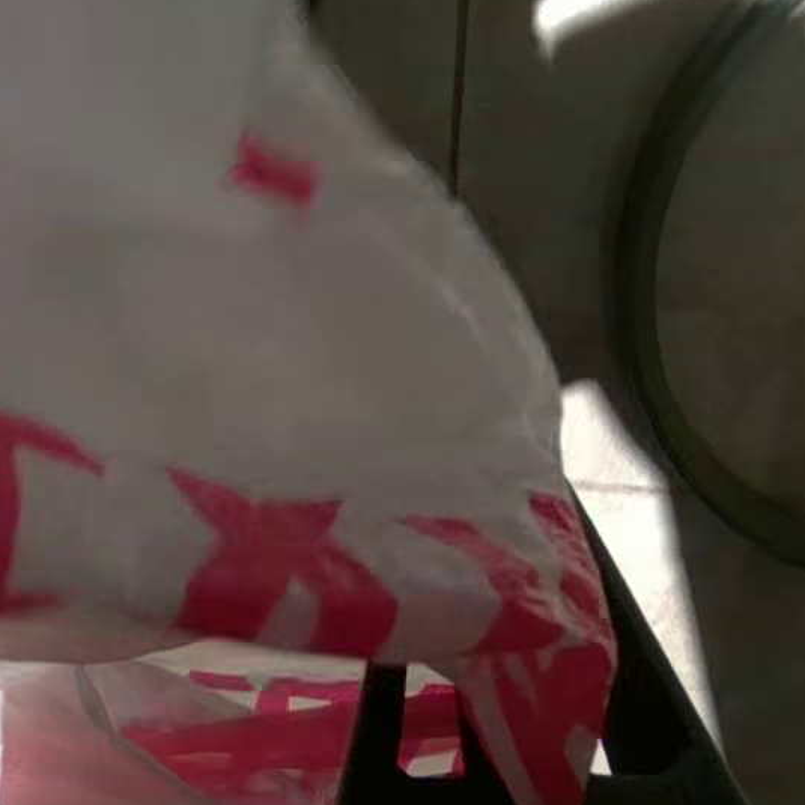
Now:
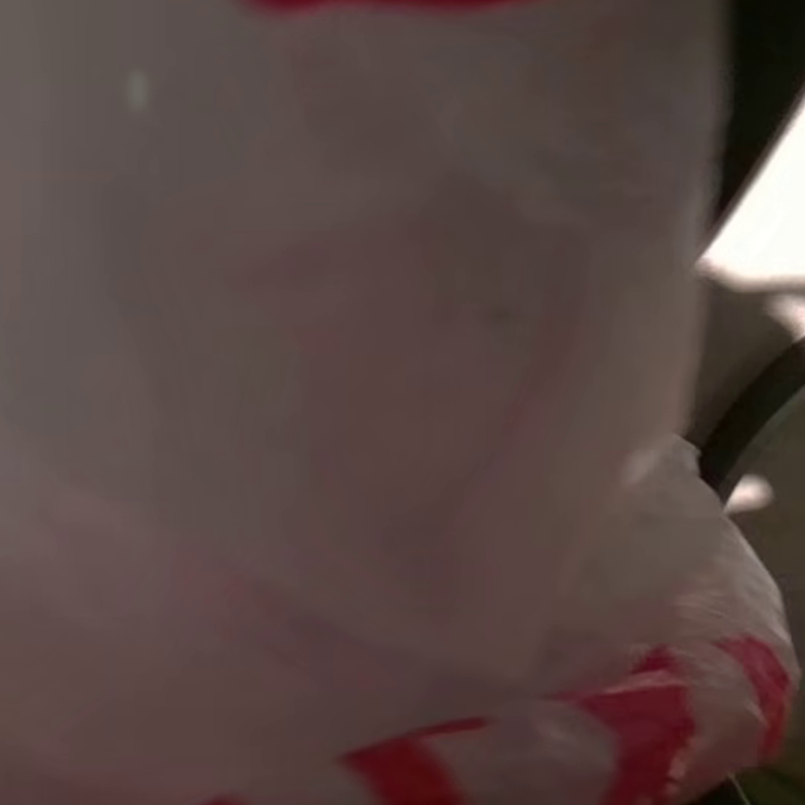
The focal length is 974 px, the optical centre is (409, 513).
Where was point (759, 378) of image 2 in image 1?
[691, 57]
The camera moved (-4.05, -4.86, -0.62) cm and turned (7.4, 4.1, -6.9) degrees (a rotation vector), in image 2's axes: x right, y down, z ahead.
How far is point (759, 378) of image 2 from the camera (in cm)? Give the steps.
Same point in image 1: (691, 57)
Lens distortion: small
With the camera's turn undone = (691, 57) rotated by (-7.4, -4.1, 6.9) degrees = (647, 239)
Shift in y = 239 − 378 = -139 px
Pixels from centre = 239 − 513 = -274 px
Depth = (focal length × move down − pixels from centre × move ahead) ÷ shift = (974 × (-4.86) − (-274) × (-0.62)) ÷ (-139) = (-4733.64 − 169.88) ÷ (-139) = -4903.52 ÷ (-139) = 35.3 cm
